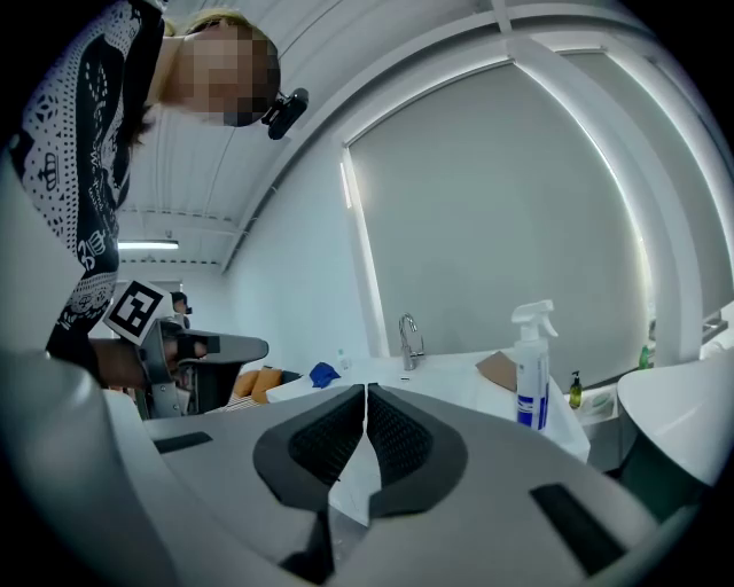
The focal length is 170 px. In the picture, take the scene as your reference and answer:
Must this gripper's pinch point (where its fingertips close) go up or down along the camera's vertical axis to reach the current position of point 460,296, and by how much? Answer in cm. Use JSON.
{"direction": "up", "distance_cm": 6.3}

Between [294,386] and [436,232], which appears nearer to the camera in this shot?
[294,386]

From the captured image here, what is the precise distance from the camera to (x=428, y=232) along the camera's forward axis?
91.1 cm

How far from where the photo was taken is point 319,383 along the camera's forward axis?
0.750 m

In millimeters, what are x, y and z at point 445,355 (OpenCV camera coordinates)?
(348, 253, 695)

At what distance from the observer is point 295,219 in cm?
146.5

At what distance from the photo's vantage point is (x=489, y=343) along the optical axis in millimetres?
735

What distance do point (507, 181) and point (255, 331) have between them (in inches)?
116.64

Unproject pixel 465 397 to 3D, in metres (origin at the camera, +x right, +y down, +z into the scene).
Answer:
(0.295, 0.296, 0.431)

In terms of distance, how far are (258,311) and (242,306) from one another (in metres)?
0.847

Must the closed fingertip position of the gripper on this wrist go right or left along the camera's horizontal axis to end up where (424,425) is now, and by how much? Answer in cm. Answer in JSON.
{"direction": "right", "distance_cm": 3.1}

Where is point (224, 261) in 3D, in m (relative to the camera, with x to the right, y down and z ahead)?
(-3.162, -0.812, 3.148)

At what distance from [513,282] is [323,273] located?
1.141m

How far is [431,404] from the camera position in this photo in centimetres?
7.7

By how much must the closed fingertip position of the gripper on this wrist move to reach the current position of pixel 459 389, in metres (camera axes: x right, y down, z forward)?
(0.319, 0.252, 0.390)

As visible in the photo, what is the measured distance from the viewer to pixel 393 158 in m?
1.015

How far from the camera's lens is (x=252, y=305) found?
2.191m

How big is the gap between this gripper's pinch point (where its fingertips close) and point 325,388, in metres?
0.747

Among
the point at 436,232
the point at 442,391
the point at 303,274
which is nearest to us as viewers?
the point at 442,391

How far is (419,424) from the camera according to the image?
0.199 ft

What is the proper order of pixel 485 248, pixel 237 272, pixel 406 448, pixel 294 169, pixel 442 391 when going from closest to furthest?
pixel 406 448
pixel 442 391
pixel 485 248
pixel 294 169
pixel 237 272

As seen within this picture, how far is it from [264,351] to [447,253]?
92.1 centimetres

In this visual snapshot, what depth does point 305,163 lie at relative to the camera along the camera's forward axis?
1.408 metres

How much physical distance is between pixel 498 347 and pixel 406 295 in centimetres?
57.1

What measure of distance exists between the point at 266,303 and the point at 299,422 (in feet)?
7.011

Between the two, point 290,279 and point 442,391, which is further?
point 290,279

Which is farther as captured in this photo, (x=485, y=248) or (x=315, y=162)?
(x=315, y=162)
